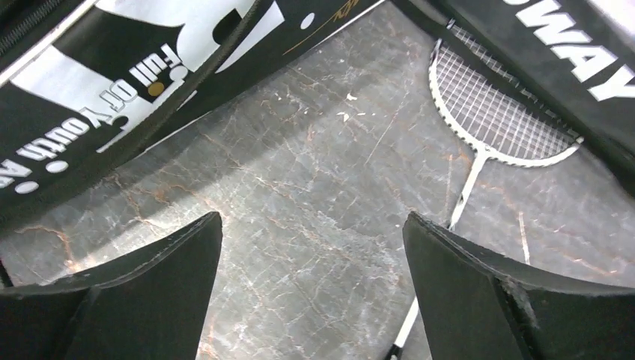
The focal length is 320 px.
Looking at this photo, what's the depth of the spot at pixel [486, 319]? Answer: 0.078 m
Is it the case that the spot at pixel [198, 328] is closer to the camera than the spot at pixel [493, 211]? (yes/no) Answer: Yes
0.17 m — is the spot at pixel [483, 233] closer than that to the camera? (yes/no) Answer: No
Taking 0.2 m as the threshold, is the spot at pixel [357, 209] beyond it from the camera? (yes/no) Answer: Yes
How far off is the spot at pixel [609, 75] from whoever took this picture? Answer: 0.342 m
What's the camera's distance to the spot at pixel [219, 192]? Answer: 0.307 m
